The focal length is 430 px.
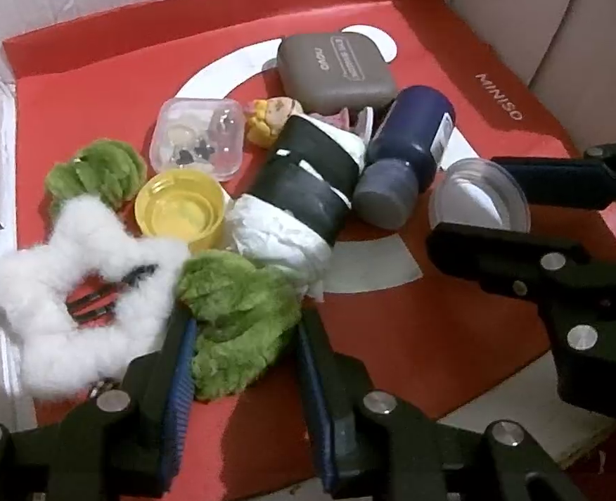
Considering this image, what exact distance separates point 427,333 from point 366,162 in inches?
2.46

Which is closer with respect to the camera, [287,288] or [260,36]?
[287,288]

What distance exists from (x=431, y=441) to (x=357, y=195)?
0.088 meters

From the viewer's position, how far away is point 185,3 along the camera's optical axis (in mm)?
175

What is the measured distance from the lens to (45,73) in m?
0.166

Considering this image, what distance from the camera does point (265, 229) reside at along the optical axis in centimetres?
12.4

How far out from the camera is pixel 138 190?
13.6cm

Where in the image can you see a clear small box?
(200,136)

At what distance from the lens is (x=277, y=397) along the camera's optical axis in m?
0.121

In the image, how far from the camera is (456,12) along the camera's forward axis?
23.2cm

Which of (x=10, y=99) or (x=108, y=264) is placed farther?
(x=10, y=99)

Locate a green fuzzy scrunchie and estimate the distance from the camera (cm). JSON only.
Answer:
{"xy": [238, 316], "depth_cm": 11.1}

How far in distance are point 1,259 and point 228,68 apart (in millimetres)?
131

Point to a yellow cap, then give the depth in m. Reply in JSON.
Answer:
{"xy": [178, 210], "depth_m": 0.136}

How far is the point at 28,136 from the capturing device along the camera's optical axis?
155mm

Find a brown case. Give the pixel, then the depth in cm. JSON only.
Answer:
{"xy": [337, 70], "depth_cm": 17.0}

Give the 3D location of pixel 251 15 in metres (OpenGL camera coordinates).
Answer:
(-0.026, 0.121, -0.198)

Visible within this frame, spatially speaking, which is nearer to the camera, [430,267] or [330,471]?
[330,471]

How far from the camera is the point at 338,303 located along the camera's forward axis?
138 millimetres

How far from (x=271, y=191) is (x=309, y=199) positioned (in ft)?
0.039

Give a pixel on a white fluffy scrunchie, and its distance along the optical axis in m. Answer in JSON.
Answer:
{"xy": [77, 295], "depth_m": 0.120}

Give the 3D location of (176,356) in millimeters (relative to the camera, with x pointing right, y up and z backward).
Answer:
(-30, -25, -96)
